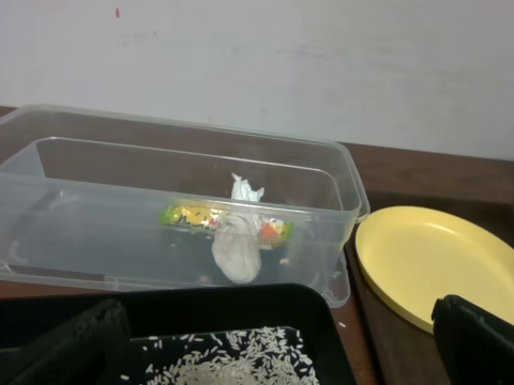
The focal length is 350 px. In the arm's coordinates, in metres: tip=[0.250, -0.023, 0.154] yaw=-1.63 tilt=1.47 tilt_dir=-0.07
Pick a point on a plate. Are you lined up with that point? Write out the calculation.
Plate: pixel (432, 257)
Spot straight below the gripper: below the picture
Error right in the picture ~ 0.192 m
Error up in the picture ~ 0.221 m
Picture right, in the arm's axes = (cos(yaw), sin(yaw)) = (cos(-1.63), sin(-1.63)) = (-0.059, -0.998)
Picture up, in the arm's axes = (-sin(yaw), cos(yaw)) = (0.998, -0.059)
Move = error right * picture right + error up * picture up = 0.192 * (-0.059, -0.998) + 0.221 * (0.998, -0.059) = (0.209, -0.205) m
Target = tip + move = (0.250, -0.023) + (0.209, -0.205) = (0.459, -0.228) m
Distance to move = sqrt(0.209**2 + (-0.205)**2) = 0.293 m
Lined up (within 0.02 m)? 0.293 >= 0.02, so no
